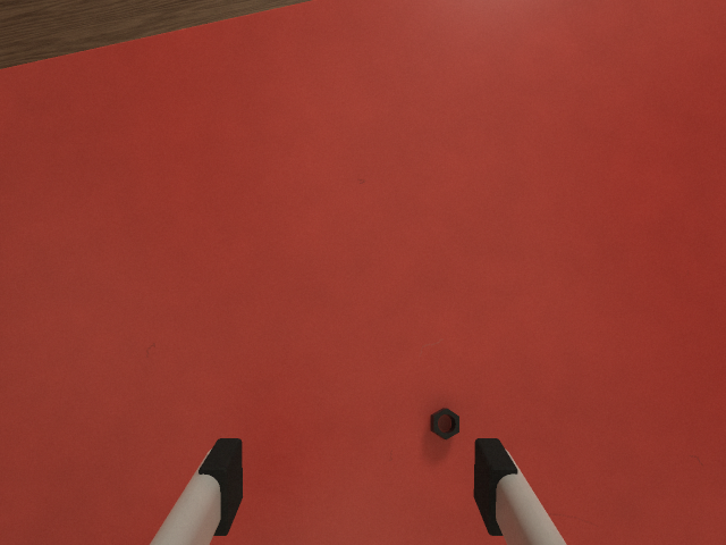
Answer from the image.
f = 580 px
Input: Could you estimate how far the nut seen at (454,424) is from the camera?
(a) 28.1 cm
(b) 53.2 cm
Output: a
Input: What's the distance between the spot at pixel (418,436) and the nut seen at (454,424)?
(a) 4.0 cm
(b) 1.9 cm
Output: b
Input: Tell me how far into the scene the spot at pixel (466,97) sits, measured from the camera.
(a) 14.9 cm
(b) 32.6 cm
Output: b
